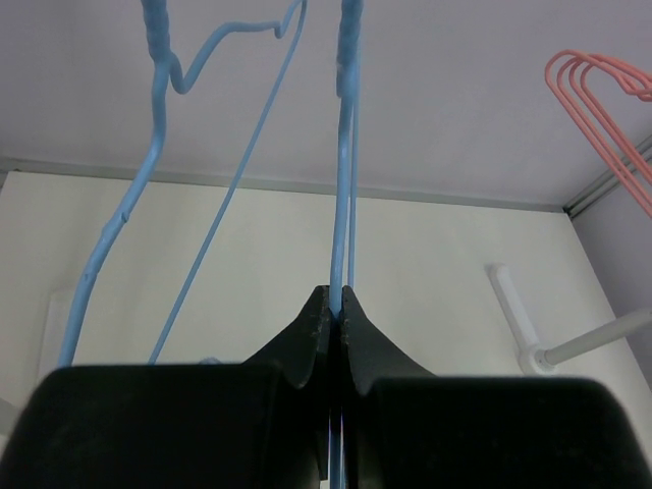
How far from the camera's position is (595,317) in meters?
0.773

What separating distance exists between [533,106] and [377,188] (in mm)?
313

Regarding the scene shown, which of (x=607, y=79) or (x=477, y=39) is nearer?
(x=477, y=39)

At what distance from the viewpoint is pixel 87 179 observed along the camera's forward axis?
66.8 cm

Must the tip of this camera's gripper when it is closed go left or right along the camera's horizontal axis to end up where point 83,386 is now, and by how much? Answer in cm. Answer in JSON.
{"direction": "left", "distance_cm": 2.2}

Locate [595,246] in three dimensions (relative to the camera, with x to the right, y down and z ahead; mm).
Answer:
(593, 2, 884)

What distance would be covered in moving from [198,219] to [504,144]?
0.579 m

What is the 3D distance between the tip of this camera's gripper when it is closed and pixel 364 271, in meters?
0.557

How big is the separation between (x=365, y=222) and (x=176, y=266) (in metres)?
0.345

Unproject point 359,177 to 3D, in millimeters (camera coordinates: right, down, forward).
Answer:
(55, -132, 785)

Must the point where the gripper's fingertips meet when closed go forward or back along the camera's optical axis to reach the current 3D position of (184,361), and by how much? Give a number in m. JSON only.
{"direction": "forward", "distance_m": 0.408}

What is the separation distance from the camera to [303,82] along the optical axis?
23.25 inches

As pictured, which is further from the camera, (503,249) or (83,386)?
(503,249)

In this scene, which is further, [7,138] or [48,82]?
[7,138]

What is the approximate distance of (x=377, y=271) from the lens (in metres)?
0.709

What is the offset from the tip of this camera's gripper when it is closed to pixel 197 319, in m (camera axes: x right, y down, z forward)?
(-0.201, 0.092, 0.442)

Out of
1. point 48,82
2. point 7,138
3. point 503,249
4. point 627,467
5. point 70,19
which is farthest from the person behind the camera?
point 503,249

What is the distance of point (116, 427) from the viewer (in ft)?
0.101

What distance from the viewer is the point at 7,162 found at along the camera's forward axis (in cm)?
64.9

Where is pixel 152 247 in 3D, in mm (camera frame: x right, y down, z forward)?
(-286, 3, 634)

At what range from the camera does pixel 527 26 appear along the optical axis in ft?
1.800

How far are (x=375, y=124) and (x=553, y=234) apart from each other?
490 mm

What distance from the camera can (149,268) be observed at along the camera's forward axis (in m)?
0.615

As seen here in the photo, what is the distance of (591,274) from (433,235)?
360 millimetres

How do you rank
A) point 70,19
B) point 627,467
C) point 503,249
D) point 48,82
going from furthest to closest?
1. point 503,249
2. point 48,82
3. point 70,19
4. point 627,467

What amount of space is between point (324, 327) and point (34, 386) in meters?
0.553

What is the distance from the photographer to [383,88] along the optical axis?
0.613m
